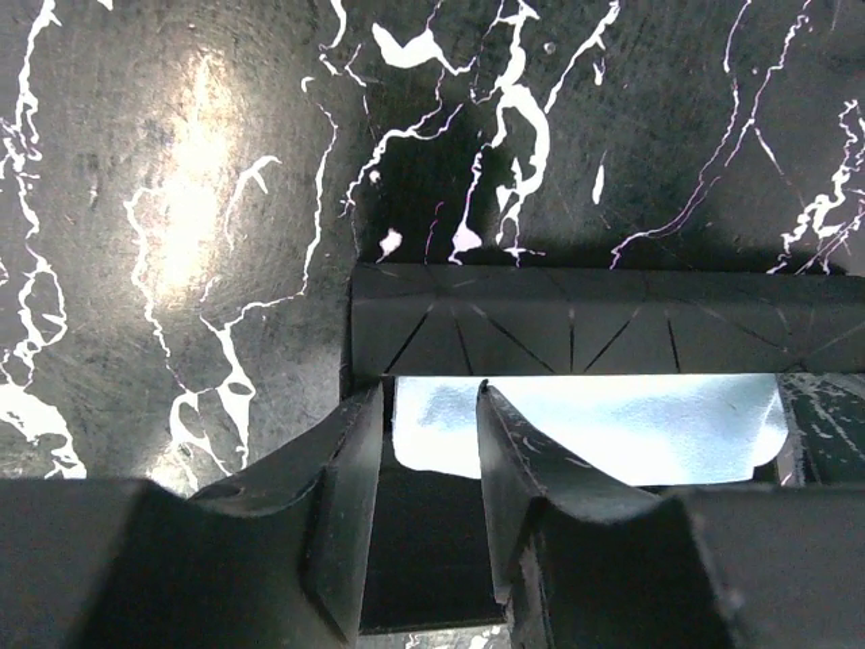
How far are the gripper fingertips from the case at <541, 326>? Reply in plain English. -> 3.9 centimetres.
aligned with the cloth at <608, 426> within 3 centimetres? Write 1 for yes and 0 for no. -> 0
